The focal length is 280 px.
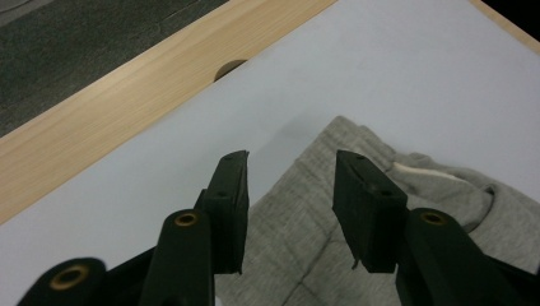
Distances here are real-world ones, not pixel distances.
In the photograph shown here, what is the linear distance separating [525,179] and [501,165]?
0.02m

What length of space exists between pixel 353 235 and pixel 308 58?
0.20 meters

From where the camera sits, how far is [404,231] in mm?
72

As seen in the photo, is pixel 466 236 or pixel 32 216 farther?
pixel 32 216

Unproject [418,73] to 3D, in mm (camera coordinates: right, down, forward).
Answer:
(130, -70, 241)

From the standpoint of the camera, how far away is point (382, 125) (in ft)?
0.73

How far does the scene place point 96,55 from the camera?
3.590 feet

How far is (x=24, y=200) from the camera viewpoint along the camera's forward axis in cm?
21.0

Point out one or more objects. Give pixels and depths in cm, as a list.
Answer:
- notch (231, 66): 25.8 cm
- shorts (460, 191): 19.1 cm

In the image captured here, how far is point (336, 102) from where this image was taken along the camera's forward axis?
23.1 cm

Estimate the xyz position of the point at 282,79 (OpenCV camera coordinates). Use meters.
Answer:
(0.010, -0.063, 0.238)

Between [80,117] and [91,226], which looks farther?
[80,117]

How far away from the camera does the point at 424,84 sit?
0.24m

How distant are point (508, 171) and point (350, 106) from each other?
0.13 meters

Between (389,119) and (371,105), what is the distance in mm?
18

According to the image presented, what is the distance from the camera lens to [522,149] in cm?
21.7

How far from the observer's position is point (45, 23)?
1.15m

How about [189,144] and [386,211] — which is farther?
[189,144]
